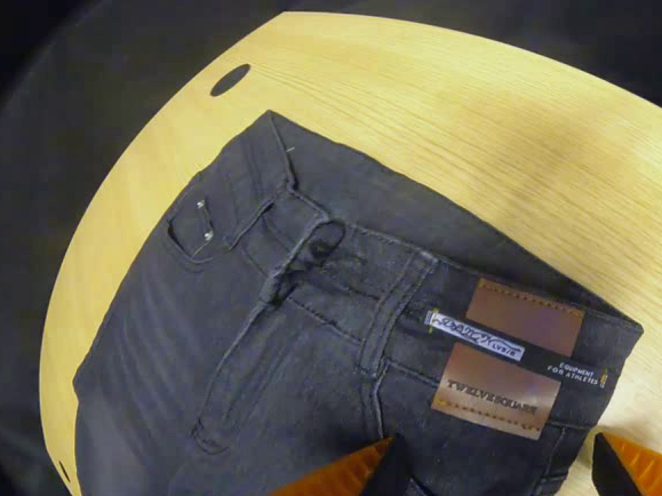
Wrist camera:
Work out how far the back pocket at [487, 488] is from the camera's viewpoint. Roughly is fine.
11 centimetres.
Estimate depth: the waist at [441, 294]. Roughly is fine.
15 centimetres.
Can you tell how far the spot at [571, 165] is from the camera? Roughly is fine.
16 centimetres.
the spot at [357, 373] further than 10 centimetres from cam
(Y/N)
Y.
